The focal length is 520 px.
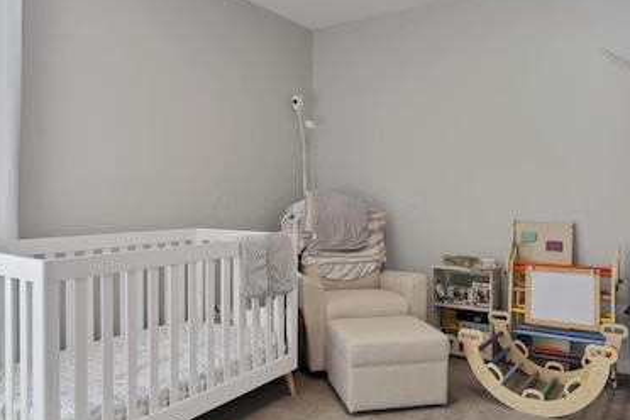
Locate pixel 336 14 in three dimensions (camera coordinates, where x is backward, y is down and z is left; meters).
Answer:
(-3.71, -1.39, -0.15)

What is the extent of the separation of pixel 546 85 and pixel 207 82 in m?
2.04

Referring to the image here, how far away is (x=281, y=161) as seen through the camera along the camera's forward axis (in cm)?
383

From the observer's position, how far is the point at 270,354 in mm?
2547

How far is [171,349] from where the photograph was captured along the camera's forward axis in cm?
204

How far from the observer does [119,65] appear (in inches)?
105

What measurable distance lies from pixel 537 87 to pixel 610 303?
1314 millimetres

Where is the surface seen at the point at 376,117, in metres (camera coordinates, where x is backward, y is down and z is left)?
(-3.77, -0.67, -0.45)

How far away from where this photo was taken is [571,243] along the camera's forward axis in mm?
3036

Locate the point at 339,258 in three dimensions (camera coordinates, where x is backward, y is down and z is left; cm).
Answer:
(-332, 30, -16)

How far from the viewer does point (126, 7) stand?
2.71 metres

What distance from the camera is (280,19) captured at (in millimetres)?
3752

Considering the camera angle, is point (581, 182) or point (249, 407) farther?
point (581, 182)

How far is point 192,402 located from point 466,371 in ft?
5.56

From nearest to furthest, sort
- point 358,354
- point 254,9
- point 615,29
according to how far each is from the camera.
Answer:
1. point 358,354
2. point 615,29
3. point 254,9

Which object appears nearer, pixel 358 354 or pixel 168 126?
pixel 358 354

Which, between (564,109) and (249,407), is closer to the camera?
(249,407)

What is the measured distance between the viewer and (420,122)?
3.59m

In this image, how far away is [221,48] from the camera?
129 inches

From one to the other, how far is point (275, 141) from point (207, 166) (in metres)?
0.70

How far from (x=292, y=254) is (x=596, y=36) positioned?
2136 mm

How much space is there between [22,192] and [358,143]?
2.26m

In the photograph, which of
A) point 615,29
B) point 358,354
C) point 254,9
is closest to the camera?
point 358,354
